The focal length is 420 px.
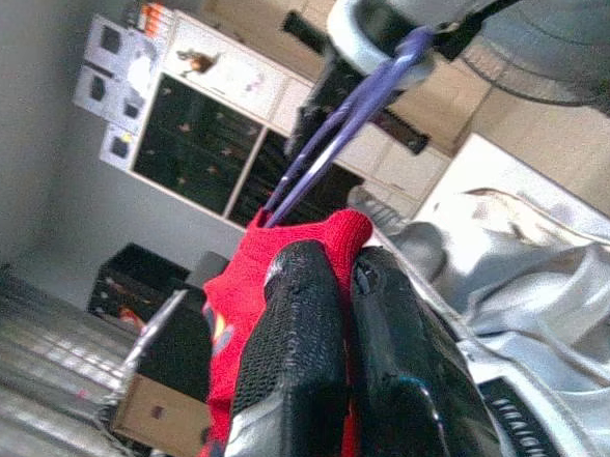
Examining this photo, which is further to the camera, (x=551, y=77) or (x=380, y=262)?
(x=551, y=77)

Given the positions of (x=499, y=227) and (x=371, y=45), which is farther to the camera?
(x=499, y=227)

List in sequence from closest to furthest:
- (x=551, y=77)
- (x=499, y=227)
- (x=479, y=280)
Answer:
(x=479, y=280), (x=499, y=227), (x=551, y=77)

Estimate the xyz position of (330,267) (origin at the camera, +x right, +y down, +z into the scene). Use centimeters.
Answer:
(0.5, 0.7, 7.9)

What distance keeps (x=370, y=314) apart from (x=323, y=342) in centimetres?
1.1

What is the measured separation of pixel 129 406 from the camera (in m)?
1.005

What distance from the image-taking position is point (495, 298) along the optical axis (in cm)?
28.2

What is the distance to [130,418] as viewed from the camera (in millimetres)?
1025

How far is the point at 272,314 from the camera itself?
68mm

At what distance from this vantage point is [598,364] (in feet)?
0.686

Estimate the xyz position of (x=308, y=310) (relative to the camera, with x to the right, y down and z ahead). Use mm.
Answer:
(1, 13, 65)

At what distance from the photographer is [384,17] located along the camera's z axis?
26.4cm

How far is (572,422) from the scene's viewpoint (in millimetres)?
178

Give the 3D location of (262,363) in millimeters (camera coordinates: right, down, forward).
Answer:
(-6, 20, 61)

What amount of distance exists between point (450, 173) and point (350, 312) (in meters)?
0.677

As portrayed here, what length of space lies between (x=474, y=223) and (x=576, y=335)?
186 millimetres

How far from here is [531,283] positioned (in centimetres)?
27.0

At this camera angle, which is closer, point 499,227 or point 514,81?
point 499,227

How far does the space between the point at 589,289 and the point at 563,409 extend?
9.7 cm

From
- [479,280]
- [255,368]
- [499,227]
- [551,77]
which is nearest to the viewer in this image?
[255,368]

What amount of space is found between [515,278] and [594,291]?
1.87 inches

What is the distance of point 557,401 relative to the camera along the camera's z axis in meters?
0.187

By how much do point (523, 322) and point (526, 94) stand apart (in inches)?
22.69
